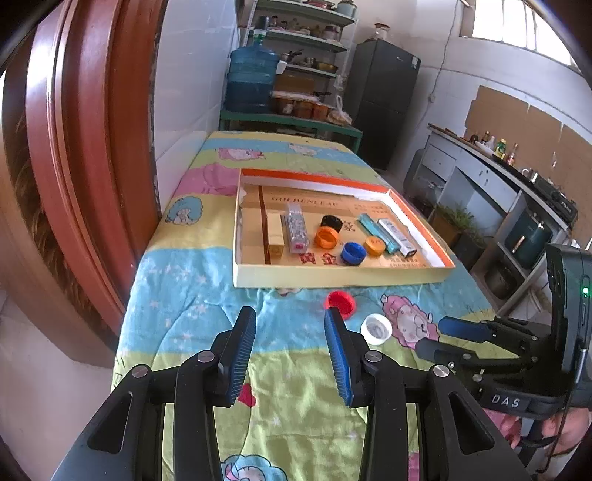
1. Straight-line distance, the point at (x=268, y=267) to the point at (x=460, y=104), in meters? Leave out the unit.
2.398
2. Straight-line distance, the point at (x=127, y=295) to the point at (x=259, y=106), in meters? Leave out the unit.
1.139
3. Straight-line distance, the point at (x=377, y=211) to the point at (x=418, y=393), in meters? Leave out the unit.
0.383
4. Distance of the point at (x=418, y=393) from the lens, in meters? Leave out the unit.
0.061
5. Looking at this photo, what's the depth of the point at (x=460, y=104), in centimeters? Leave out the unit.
133.0
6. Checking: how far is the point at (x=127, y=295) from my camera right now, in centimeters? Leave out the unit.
26.7
